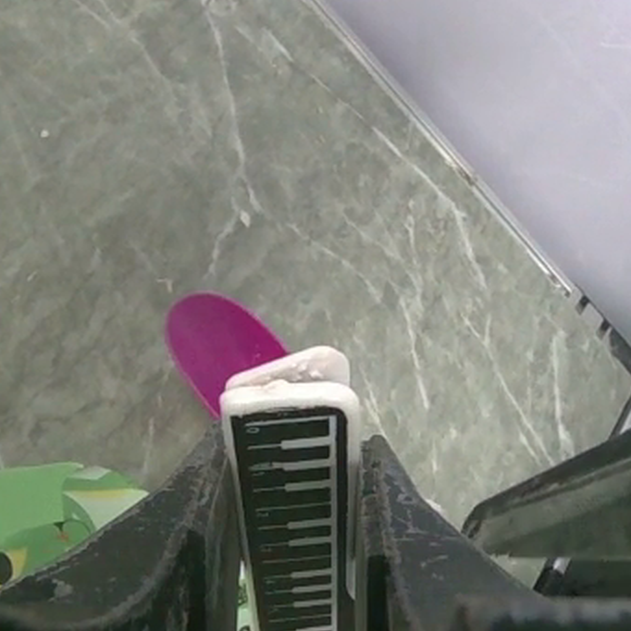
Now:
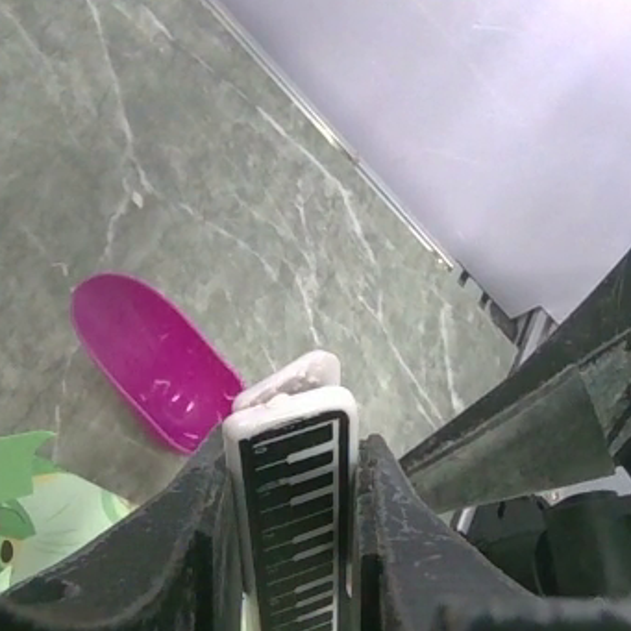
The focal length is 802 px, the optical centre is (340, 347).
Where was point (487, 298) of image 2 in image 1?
[607, 326]
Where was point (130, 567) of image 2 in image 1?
on the gripper
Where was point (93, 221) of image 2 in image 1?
[200, 239]
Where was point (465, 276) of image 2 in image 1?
[584, 302]
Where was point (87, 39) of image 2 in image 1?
[208, 63]
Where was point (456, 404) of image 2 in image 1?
[562, 437]
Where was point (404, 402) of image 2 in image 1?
[506, 432]
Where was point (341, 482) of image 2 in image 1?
on the gripper
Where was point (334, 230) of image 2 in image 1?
[443, 252]
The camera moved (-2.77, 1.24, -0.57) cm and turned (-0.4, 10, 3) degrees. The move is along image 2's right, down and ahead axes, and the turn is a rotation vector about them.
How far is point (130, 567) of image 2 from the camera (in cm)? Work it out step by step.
Same point in image 1: it moves with the camera, so can't triangulate
Estimated depth ~ 8.2 cm
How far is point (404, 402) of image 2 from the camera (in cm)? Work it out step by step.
Same point in image 1: (506, 432)
Lens distortion: small
With the camera's turn undone = (506, 432) rotated by (0.4, -10, -3) degrees = (368, 420)
Disparity in x = 368 - 404 = -36 px
Pixels from centre = 368 - 340 = 28 px
Depth = (focal length * move right - pixels from centre * move ahead) / disparity = (802 * (-2.77) - 28 * (-0.57)) / (-36) = (-2221.54 - (-15.96)) / (-36) = -2205.58 / (-36) = 61.3 cm
